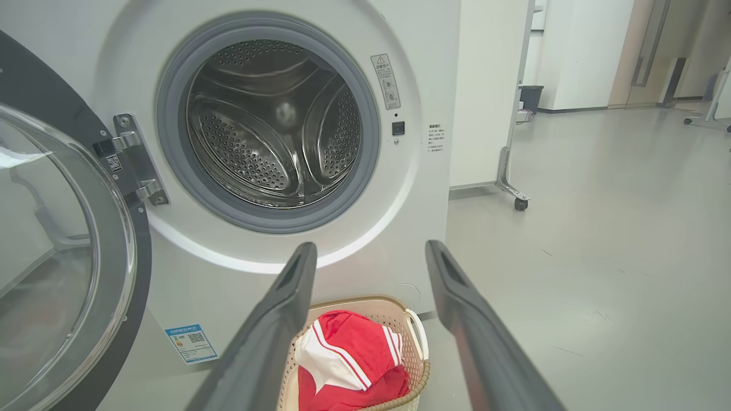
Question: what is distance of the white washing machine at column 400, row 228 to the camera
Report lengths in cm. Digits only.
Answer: 50.8

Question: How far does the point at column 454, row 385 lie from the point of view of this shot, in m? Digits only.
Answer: 0.553

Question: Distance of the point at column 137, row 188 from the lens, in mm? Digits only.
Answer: 371

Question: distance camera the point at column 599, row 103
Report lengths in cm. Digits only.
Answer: 279.5

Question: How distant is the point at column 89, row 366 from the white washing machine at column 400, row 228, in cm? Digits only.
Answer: 43.4

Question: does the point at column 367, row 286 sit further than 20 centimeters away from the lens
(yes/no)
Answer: Yes

